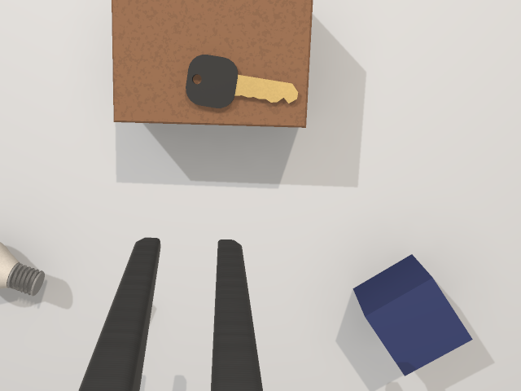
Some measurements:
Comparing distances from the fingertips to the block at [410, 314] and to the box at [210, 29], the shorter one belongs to the box.
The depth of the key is 210 mm.
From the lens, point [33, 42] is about 260 mm away.
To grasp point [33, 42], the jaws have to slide left.
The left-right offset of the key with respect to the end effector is 9 mm to the right.
